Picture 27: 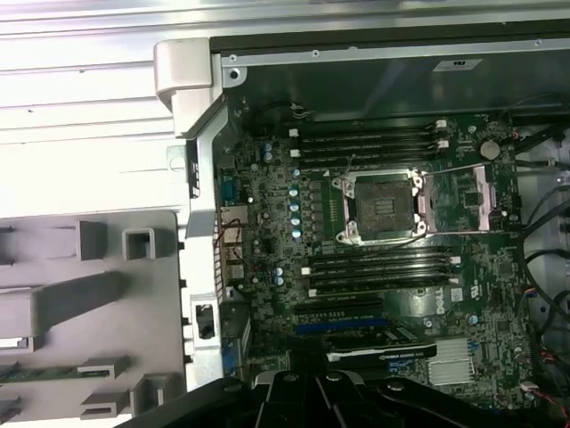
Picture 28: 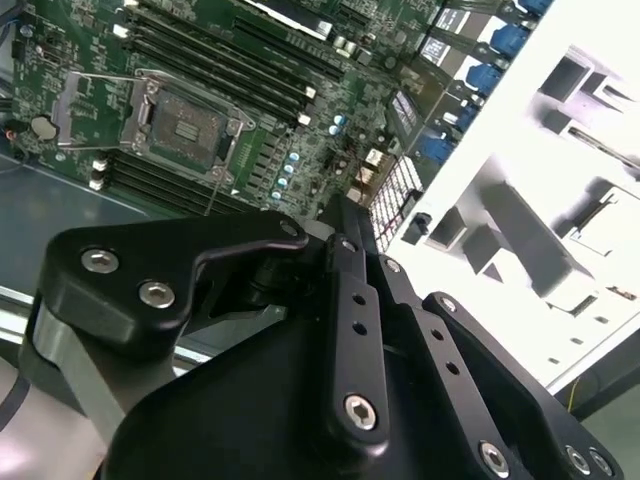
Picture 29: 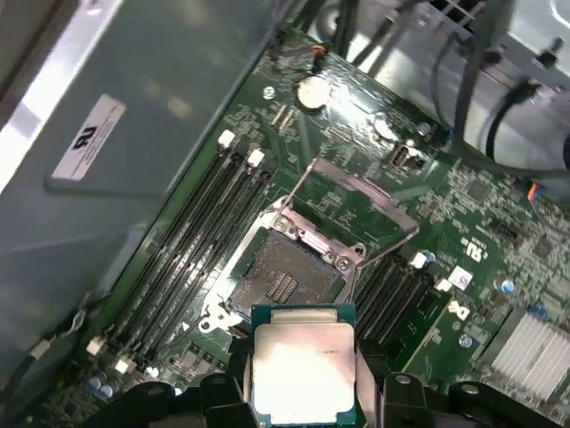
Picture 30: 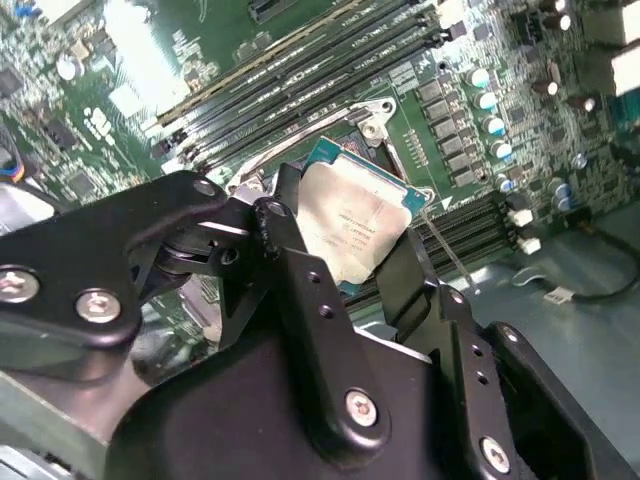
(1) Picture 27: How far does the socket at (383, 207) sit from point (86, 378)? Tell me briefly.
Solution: Roughly 13.3 inches in a straight line.
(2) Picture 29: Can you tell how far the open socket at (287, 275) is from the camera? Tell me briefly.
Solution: Close to 8.8 inches.
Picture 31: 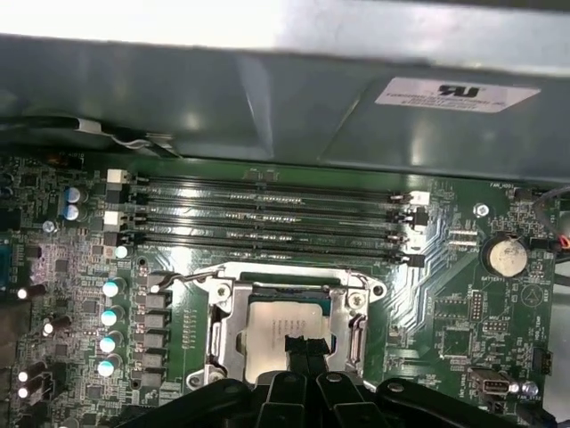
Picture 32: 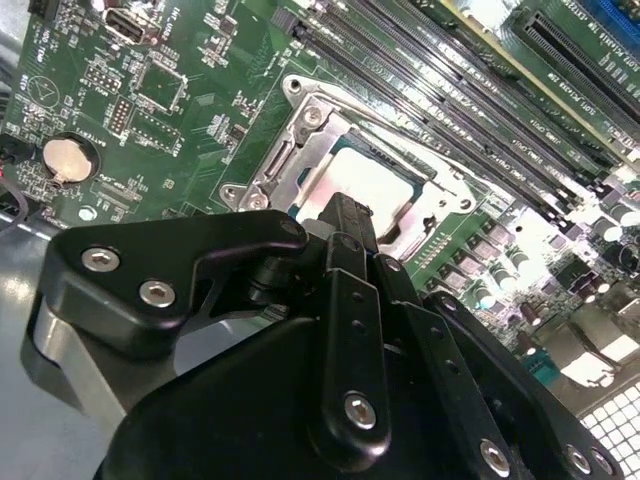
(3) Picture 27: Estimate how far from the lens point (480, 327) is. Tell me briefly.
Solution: Its depth is about 14.1 inches.
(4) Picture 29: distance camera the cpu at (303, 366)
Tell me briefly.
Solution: Maybe 5.6 inches.
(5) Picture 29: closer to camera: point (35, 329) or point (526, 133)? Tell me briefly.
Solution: point (35, 329)
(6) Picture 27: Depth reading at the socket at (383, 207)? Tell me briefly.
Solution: It's roughly 14.1 inches from the lens.
